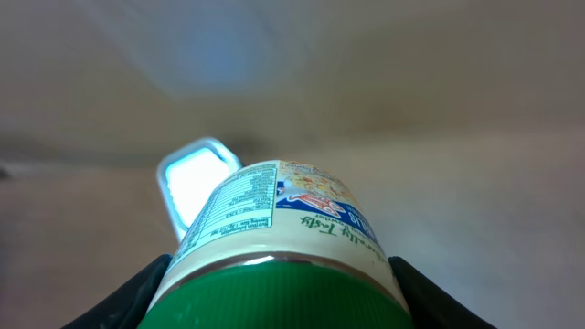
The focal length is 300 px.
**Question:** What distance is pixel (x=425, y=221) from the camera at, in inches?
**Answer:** 12.0 in

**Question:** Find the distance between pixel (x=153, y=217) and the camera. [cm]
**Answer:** 41.9 cm

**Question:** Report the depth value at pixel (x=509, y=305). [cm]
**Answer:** 25.3 cm

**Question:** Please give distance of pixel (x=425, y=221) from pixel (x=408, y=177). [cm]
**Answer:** 5.2 cm

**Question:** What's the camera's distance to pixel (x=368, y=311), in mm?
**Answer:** 60 mm

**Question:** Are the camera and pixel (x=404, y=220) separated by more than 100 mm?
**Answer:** Yes

